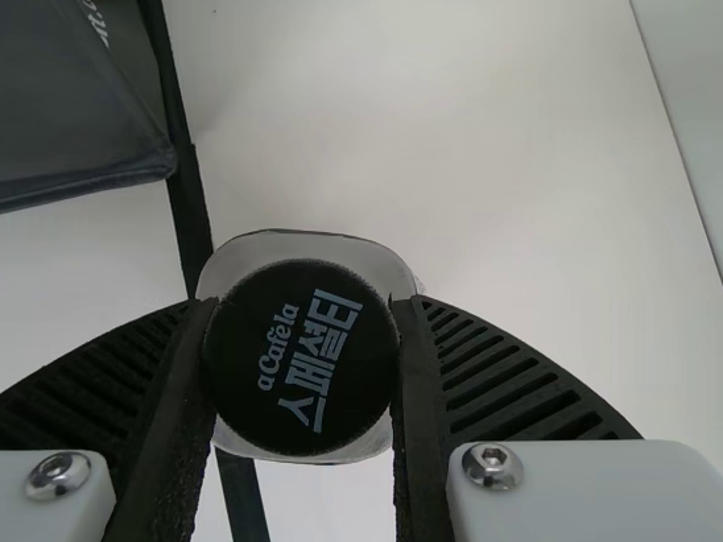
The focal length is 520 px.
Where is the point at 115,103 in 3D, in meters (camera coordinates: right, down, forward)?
(-0.104, -0.071, 0.216)

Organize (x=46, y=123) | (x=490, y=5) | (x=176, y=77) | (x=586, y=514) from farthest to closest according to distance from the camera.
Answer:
(x=490, y=5)
(x=176, y=77)
(x=46, y=123)
(x=586, y=514)

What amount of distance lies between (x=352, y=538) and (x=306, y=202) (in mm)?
185

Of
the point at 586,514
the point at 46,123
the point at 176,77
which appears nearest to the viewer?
the point at 586,514

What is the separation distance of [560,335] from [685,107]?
170 mm

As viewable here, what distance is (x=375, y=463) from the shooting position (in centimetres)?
27.9

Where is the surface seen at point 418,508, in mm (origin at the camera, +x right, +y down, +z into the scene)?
(7, 29, 64)

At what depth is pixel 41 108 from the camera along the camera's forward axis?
0.661 feet

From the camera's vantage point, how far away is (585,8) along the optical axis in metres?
0.35

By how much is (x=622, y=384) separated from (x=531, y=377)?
0.26m

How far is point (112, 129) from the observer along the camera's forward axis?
23.6 centimetres

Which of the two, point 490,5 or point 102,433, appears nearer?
point 102,433

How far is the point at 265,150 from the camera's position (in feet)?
0.99

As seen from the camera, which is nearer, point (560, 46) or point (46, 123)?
point (46, 123)

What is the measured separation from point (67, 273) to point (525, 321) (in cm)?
25.8

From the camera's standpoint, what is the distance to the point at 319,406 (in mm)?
95

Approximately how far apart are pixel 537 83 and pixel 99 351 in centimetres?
32.2

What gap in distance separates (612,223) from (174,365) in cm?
30.6

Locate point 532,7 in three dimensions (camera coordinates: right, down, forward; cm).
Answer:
(11.3, -17.5, 34.6)

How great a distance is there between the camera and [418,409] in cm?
8.1

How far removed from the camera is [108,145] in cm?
24.9

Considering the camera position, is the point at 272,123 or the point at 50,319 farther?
the point at 272,123

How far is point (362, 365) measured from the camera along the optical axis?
96 millimetres
